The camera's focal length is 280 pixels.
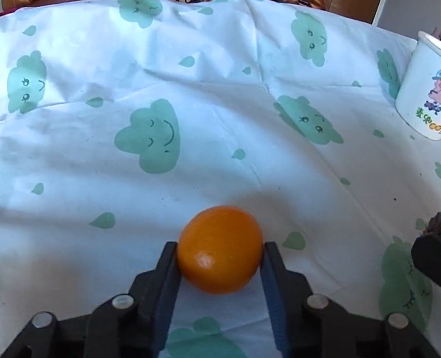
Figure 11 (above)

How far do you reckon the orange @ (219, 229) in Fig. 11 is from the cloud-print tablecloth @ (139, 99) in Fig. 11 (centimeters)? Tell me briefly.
Estimated: 14.0 centimeters.

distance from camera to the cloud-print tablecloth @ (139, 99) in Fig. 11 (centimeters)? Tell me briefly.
Approximately 20.1 centimeters.

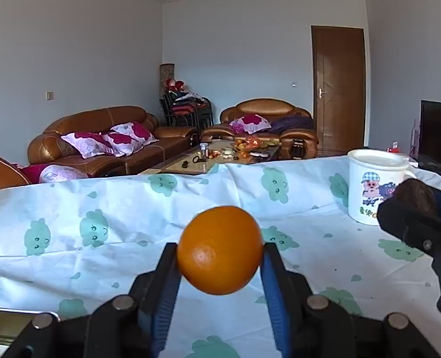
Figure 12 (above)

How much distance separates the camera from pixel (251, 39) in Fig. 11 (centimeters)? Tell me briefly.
Looks like 23.6 centimeters.

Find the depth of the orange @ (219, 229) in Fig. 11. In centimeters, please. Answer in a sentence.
It's about 10.6 centimeters away.

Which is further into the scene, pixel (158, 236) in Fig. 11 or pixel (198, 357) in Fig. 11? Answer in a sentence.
Pixel (158, 236) in Fig. 11 is further.

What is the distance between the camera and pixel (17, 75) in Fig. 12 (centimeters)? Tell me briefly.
About 199.0 centimeters from the camera.

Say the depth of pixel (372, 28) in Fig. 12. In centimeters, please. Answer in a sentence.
It's roughly 328.1 centimeters from the lens.

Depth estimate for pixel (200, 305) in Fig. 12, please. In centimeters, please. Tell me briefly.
Estimated at 23.5 centimeters.

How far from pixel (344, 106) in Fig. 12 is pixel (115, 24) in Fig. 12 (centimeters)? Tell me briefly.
Approximately 369.0 centimeters.

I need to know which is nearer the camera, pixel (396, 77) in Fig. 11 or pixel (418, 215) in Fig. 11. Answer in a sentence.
That's pixel (418, 215) in Fig. 11.

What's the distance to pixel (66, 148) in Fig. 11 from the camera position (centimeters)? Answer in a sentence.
It's 16.2 centimeters away.

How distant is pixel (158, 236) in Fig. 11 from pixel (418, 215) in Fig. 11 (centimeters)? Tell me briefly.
Roughly 17.8 centimeters.

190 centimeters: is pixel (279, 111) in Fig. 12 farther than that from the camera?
yes

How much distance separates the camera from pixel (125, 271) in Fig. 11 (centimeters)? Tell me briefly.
Roughly 11.9 centimeters from the viewpoint.

